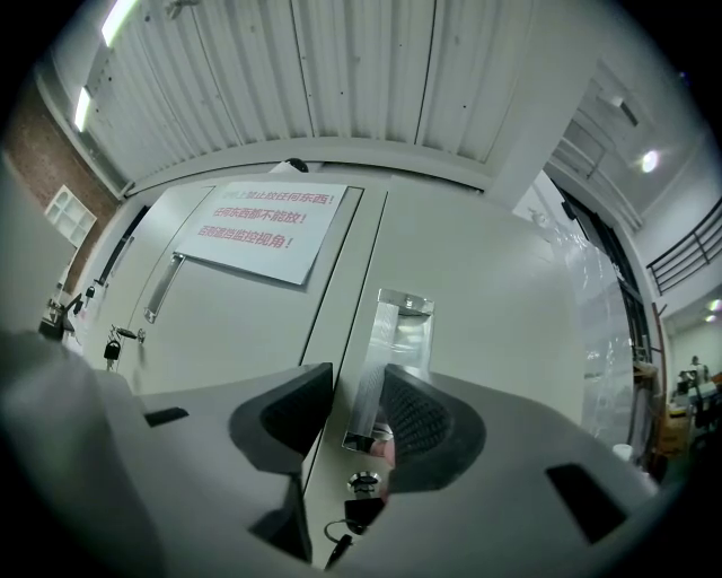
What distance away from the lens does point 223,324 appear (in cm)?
13.4

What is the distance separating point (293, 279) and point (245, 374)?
0.093m

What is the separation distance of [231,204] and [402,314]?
27.5 cm

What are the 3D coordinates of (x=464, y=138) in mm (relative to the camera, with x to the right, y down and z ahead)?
(677, -927, 780)

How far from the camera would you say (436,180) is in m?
0.942

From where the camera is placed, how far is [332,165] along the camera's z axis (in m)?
1.036

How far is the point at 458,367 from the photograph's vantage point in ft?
0.368

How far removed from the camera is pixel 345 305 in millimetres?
142

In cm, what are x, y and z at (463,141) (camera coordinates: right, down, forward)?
(67.9, -91.7, 80.3)

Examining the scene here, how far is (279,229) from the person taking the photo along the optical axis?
7.05 inches

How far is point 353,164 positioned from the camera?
1022 millimetres

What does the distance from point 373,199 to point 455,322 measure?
6.53 inches

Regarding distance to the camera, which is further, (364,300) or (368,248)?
(368,248)

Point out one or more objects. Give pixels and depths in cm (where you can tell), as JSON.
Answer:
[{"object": "paper notice", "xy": [265, 226], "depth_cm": 18.2}, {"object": "bar handle", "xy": [160, 288]}, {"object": "key", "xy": [362, 509]}]

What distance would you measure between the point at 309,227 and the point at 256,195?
0.392ft

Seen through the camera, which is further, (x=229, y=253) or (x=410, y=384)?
(x=229, y=253)

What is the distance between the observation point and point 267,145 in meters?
1.050

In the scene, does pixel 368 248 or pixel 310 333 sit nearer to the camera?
pixel 310 333
